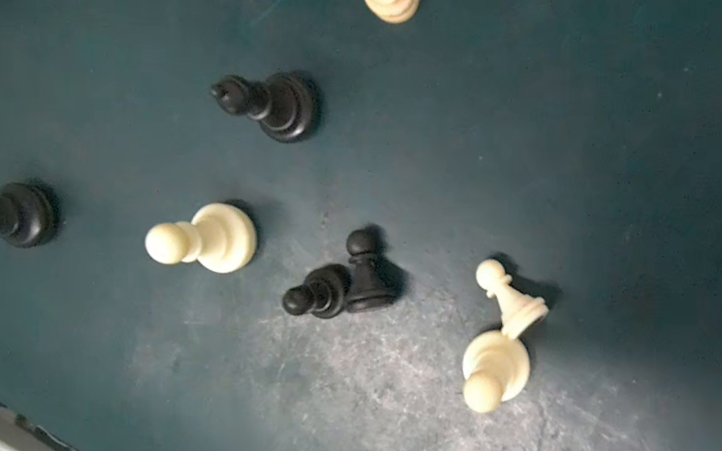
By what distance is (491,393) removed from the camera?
138 millimetres

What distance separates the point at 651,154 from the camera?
14.8 centimetres

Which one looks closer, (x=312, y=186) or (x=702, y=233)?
(x=702, y=233)

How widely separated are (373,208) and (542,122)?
0.060 metres

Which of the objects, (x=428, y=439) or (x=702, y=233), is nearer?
(x=702, y=233)

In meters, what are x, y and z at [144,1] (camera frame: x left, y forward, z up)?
(0.067, 0.208, 0.067)

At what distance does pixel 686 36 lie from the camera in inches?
5.69

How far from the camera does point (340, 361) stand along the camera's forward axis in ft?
0.613

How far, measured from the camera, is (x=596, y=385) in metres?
0.154

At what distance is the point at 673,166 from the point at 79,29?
202 millimetres

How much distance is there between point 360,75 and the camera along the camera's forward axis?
18.1 cm

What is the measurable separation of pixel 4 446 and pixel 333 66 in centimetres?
19.5

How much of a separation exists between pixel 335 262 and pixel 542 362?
7.6cm

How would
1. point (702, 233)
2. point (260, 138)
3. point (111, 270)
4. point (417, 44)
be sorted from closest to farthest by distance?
point (702, 233) < point (417, 44) < point (260, 138) < point (111, 270)

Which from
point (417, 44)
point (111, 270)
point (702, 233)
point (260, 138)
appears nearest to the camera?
point (702, 233)

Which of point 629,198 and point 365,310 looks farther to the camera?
point 365,310

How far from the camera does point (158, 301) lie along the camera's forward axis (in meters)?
0.212

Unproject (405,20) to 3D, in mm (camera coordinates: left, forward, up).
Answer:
(-16, 173, 57)

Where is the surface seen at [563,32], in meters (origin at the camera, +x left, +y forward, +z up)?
(-0.061, 0.157, 0.053)

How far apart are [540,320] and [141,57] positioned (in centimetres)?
15.7

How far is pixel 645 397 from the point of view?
14.9cm

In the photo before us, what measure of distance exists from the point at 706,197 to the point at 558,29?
6.4 centimetres

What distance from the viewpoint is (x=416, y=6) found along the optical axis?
0.172 m
